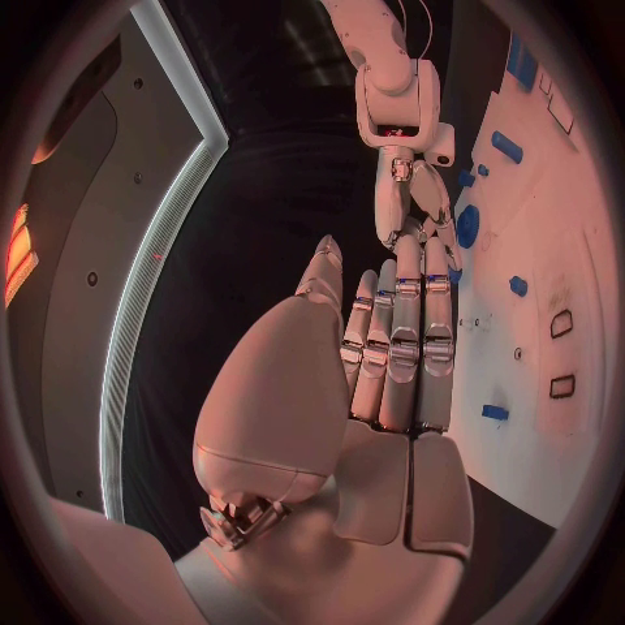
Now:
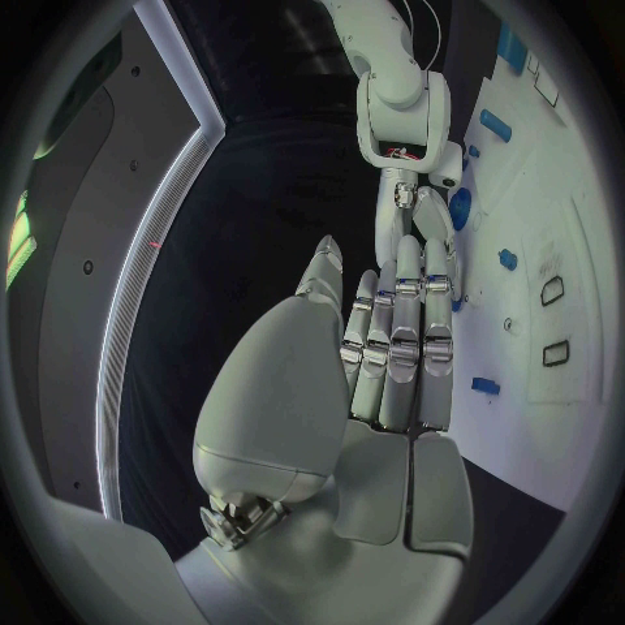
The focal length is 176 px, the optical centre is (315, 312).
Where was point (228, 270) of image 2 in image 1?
[232, 284]
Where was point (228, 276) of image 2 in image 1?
[232, 291]
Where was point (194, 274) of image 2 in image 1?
[198, 287]
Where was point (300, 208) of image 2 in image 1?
[304, 222]
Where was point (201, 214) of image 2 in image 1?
[204, 227]
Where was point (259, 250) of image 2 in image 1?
[264, 265]
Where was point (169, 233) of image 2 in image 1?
[173, 246]
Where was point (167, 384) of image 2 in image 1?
[171, 397]
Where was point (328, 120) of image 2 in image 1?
[331, 131]
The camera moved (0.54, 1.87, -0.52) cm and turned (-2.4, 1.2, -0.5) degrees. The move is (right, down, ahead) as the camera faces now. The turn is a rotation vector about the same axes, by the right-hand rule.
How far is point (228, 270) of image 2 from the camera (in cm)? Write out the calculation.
Same point in image 1: (232, 284)
Lens distortion: too large to triangulate
Depth by eye ≈ 73.4 cm
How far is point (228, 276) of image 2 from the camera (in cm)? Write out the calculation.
Same point in image 1: (232, 291)
Lens distortion: too large to triangulate
Depth by eye ≈ 72.9 cm
